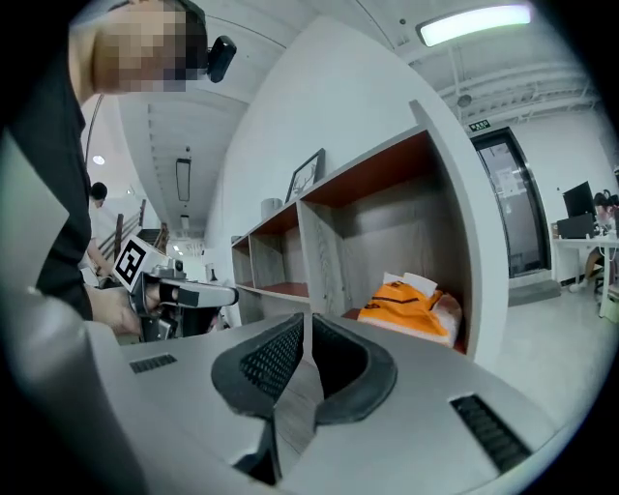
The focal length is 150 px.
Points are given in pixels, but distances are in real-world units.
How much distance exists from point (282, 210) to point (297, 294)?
20.3 cm

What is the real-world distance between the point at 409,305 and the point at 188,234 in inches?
208.66

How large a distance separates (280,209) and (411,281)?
1.029 feet

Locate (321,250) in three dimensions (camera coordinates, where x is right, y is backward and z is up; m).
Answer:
(0.025, -0.314, -0.014)

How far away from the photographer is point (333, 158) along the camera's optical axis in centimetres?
38.2

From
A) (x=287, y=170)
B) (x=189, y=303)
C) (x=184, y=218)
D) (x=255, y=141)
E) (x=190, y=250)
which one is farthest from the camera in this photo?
(x=190, y=250)

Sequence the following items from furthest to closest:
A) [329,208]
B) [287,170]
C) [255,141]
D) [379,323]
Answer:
[255,141], [287,170], [329,208], [379,323]

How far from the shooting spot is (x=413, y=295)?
0.168 m

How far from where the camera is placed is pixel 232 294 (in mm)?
180

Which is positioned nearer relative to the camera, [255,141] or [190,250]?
[255,141]

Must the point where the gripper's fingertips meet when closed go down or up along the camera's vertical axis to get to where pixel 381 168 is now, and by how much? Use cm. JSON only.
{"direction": "up", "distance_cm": 17.6}

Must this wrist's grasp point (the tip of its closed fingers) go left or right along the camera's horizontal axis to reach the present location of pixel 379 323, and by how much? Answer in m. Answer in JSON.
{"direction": "right", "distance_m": 0.119}

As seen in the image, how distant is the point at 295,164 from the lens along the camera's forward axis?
0.516 m

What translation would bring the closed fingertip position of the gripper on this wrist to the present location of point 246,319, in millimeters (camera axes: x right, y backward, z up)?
(-347, -617, -365)

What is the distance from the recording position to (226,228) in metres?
1.415

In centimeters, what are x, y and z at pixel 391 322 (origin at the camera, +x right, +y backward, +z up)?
(12.1, -18.7, -11.7)

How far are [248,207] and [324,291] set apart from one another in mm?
817

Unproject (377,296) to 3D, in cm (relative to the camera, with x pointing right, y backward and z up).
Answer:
(10.7, -21.1, -8.2)

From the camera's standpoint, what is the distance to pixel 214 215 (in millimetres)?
2264

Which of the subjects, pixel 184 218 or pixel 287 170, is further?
pixel 184 218

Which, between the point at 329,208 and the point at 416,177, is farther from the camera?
the point at 329,208

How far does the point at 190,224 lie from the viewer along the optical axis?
11.511ft

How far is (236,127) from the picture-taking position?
4.699ft

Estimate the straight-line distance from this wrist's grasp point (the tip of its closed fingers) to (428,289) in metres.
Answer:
0.188

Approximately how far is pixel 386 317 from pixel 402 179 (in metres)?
0.254

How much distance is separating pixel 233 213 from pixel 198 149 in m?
1.480

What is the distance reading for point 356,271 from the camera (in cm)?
34.7
